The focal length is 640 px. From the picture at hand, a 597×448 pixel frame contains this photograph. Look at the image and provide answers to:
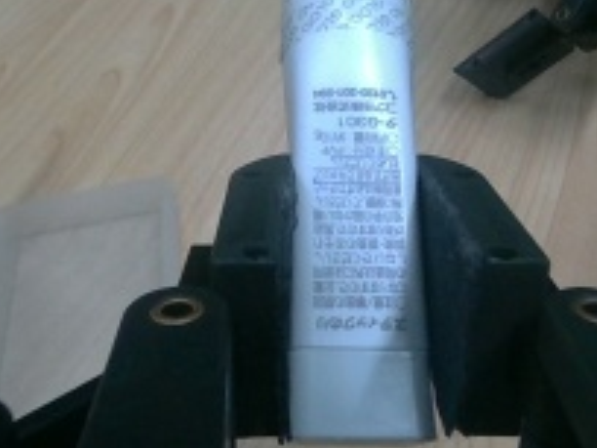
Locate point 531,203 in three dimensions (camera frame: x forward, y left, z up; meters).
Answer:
(0.233, -0.085, 0.008)

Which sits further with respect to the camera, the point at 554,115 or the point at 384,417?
the point at 554,115

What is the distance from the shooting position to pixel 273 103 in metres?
0.278

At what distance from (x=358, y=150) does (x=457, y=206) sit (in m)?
0.020

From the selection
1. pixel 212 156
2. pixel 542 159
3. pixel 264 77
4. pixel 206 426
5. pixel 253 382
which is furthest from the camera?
pixel 264 77

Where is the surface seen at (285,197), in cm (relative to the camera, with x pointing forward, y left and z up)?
(9.0, 0.2, 0.4)

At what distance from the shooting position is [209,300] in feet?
0.241

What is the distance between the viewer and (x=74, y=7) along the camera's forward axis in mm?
336

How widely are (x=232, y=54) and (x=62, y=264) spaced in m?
0.125

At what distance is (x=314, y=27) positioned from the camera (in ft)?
0.353

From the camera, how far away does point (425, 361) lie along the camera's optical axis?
87mm

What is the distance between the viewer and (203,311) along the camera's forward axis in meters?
0.072

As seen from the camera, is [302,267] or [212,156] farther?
[212,156]

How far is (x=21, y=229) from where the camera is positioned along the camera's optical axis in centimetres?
25.6

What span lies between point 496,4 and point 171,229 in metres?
0.181

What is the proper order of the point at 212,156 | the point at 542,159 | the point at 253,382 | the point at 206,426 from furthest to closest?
the point at 212,156
the point at 542,159
the point at 253,382
the point at 206,426

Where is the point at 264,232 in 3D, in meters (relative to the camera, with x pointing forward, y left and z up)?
(0.080, 0.004, -0.001)

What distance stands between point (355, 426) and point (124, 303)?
16.9 cm

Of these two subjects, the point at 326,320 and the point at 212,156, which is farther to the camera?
the point at 212,156

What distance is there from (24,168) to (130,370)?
244 millimetres

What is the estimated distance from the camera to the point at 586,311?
7.2 centimetres

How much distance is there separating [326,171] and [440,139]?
6.64 inches

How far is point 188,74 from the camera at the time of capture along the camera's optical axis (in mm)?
296
